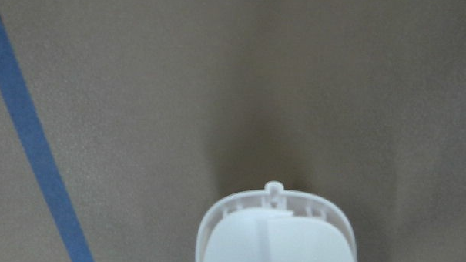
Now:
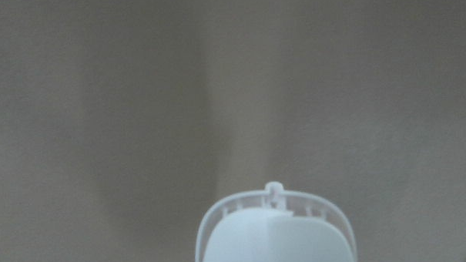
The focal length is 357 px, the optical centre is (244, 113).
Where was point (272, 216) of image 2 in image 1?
moved
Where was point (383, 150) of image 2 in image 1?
out of view
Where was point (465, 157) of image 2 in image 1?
out of view
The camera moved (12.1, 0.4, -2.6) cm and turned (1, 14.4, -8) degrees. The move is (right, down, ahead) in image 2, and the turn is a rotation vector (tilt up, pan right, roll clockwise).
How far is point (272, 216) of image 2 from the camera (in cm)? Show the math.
Same point in image 1: it moved, so can't triangulate
Estimated depth ≈ 12.9 cm
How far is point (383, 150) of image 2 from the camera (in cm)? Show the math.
Same point in image 1: out of view, so can't triangulate
Estimated depth ≈ 19.8 cm
